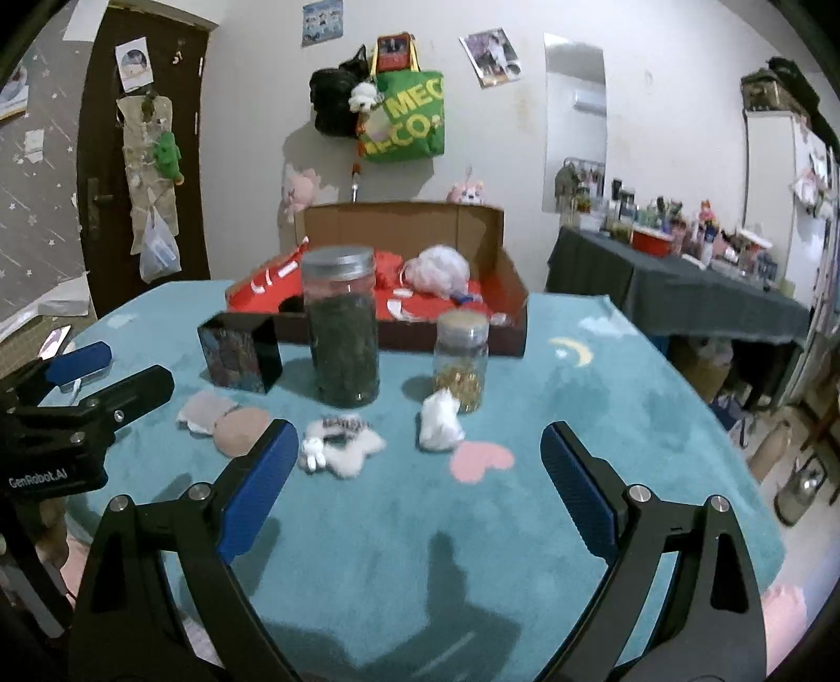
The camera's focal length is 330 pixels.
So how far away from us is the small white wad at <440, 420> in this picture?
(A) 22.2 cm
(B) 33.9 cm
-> A
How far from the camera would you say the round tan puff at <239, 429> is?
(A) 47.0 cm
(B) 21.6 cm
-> B
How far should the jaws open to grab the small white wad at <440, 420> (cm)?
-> 2.8 cm.
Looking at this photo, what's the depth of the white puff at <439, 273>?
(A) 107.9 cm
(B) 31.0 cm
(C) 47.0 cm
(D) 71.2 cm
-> C
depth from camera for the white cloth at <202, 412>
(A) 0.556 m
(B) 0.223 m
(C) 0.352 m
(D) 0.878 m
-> B
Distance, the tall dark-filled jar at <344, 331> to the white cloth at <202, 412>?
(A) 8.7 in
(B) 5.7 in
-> B
